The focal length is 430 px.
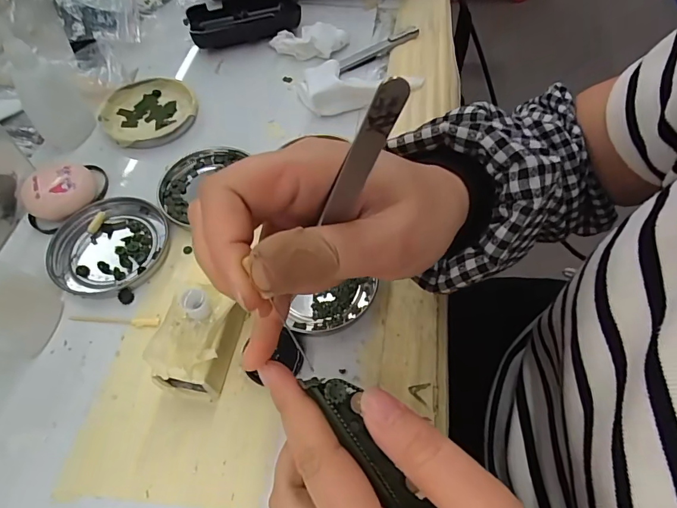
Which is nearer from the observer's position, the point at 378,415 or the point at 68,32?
the point at 378,415

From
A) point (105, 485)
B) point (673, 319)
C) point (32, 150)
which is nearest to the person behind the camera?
point (673, 319)

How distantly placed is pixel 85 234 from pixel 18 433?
134 mm

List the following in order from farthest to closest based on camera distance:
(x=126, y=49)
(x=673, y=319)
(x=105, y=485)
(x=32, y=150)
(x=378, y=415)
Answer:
(x=126, y=49) → (x=32, y=150) → (x=105, y=485) → (x=673, y=319) → (x=378, y=415)

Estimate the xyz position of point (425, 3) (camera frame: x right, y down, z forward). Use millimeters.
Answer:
(96, -277, 471)

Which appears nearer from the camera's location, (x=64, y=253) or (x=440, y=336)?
(x=440, y=336)

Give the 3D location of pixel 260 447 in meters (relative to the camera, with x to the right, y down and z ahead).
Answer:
(-0.043, 0.106, 0.232)

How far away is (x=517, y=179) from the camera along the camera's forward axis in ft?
0.66

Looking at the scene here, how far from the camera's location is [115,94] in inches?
14.88

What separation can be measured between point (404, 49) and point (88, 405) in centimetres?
39.4

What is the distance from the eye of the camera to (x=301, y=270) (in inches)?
5.77

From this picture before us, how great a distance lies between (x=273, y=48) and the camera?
1.397 ft

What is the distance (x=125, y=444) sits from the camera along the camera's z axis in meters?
0.23

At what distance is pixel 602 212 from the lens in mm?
320

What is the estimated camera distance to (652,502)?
170 millimetres

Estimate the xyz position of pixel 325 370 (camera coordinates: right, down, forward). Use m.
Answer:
(-0.008, 0.069, 0.254)

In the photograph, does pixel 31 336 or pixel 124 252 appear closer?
pixel 31 336

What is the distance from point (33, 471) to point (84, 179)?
0.19 meters

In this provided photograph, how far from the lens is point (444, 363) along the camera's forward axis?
260mm

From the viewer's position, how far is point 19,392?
25.0 centimetres

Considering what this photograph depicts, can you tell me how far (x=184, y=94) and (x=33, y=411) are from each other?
0.28 meters

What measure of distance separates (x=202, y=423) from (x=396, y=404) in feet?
0.42

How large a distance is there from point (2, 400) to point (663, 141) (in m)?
0.41
